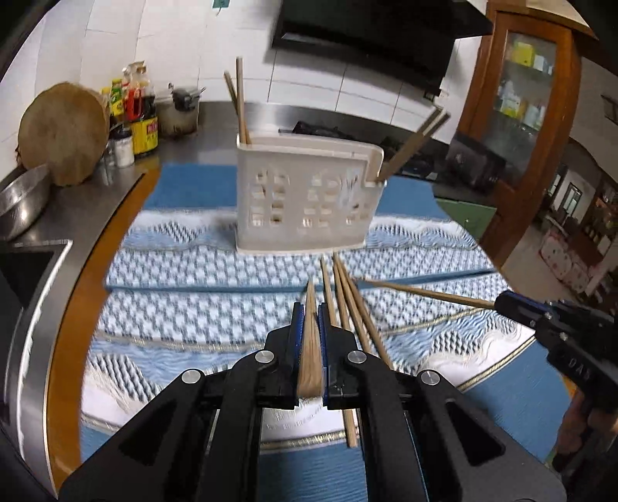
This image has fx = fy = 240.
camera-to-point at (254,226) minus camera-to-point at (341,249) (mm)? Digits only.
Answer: -66
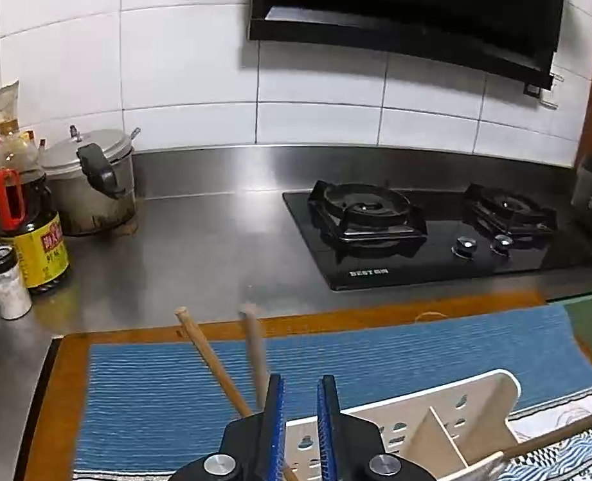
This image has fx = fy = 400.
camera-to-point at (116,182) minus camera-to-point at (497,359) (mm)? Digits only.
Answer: 167
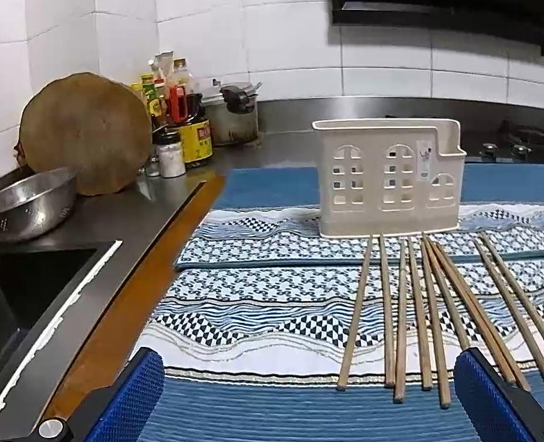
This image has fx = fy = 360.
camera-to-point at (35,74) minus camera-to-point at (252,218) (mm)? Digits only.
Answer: 290
